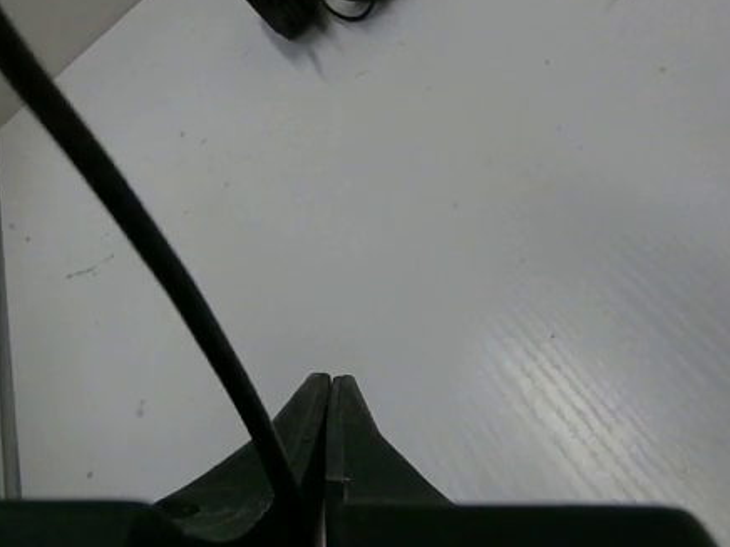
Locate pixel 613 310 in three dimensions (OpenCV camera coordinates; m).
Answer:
(0.086, 0.013, 0.229)

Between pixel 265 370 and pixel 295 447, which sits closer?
pixel 295 447

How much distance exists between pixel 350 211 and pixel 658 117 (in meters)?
0.137

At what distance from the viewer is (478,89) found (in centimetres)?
31.6

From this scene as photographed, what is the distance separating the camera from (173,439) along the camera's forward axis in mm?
298

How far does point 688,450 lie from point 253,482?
159mm

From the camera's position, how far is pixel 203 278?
1.129 ft

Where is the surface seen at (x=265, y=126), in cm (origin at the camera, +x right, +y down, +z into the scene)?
(-5.8, -8.5, 38.5)

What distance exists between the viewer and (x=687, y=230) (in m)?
0.230

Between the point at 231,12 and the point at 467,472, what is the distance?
0.381 m

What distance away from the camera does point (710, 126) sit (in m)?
0.247

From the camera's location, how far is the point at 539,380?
228 millimetres

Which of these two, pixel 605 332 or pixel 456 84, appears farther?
pixel 456 84

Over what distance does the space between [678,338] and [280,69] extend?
0.288 m

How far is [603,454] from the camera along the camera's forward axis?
206 mm

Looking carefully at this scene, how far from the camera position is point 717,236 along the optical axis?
22.4 cm

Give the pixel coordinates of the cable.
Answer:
(126,211)

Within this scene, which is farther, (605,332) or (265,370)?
(265,370)
